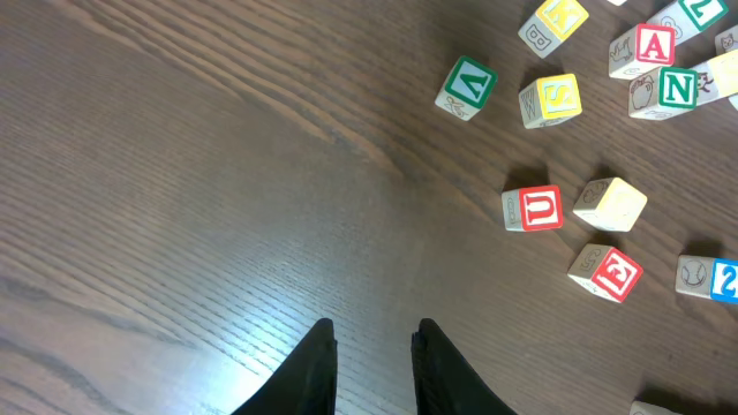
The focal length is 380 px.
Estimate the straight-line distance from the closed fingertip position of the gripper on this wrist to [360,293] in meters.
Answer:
0.191

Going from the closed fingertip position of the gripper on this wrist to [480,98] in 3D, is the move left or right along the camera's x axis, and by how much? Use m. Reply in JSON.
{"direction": "right", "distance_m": 0.077}

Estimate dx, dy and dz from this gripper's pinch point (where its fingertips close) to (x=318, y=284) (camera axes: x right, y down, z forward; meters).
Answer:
(-0.039, 0.023, 0.187)

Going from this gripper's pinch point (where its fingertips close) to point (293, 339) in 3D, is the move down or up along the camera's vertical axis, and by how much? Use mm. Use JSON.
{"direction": "down", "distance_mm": 65}

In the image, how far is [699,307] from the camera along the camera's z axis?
0.298m

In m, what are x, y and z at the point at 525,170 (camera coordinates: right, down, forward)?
(0.121, -0.030, 0.295)

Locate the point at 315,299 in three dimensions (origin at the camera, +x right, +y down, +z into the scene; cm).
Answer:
(-4.2, 6.8, 28.2)

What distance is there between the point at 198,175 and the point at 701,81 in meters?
0.387

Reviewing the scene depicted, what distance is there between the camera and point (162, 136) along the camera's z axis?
28.1 cm

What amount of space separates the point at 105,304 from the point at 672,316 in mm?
439

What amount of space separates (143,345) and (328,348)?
10.29 inches

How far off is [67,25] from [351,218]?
0.851ft

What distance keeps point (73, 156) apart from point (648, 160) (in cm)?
44.8

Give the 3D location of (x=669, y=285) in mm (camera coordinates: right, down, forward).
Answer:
(239, 62, 297)

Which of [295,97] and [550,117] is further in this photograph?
[295,97]

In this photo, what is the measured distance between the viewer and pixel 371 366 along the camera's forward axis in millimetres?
283

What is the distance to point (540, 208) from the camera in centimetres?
26.2

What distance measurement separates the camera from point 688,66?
0.303m

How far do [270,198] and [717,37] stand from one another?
1.257ft

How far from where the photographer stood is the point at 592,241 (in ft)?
0.968

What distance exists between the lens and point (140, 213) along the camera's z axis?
27.8 cm

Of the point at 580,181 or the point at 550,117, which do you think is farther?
the point at 580,181

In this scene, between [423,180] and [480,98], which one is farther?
[423,180]

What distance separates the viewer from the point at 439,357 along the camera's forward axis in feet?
0.235

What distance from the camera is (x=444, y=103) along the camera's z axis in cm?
28.3
